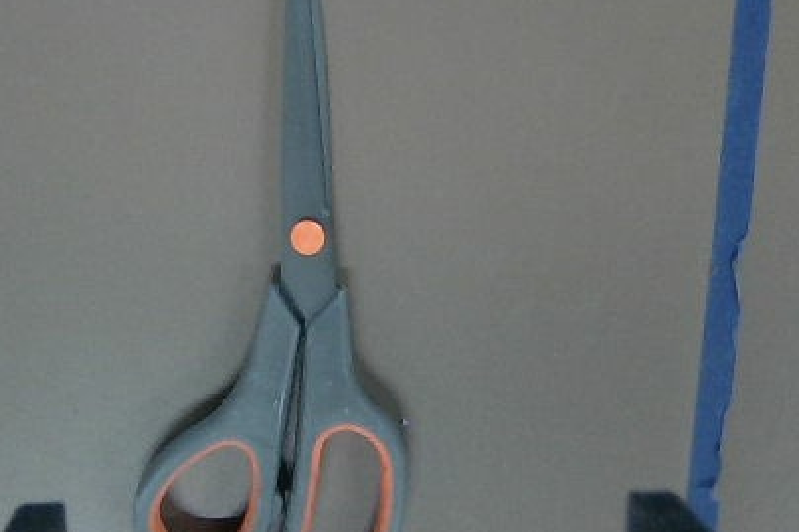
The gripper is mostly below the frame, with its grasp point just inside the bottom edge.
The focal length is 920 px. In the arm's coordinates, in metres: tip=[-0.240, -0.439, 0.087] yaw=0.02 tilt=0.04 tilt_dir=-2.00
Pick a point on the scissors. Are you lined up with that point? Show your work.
Scissors: at (297, 390)
Spot straight below the gripper: (323, 339)
Error right in the image ≈ -0.008 m
Error up in the image ≈ -0.017 m
Image right, in the arm's axes = (cos(yaw), sin(yaw)) = (cos(0.02), sin(0.02)) = (1.000, 0.020)
Image up, in the arm's axes = (-sin(yaw), cos(yaw)) = (-0.020, 1.000)
Move = error right · image right + error up · image up = -0.008 · (1.000, 0.020) + (-0.017) · (-0.020, 1.000) = (-0.008, -0.017) m
Target = tip + move = (-0.240, -0.439) + (-0.008, -0.017) = (-0.248, -0.456) m
Distance to move = √((-0.008)² + (-0.017)²) = 0.019 m
Lined up (within 0.02 m)? 0.019 < 0.02, so yes
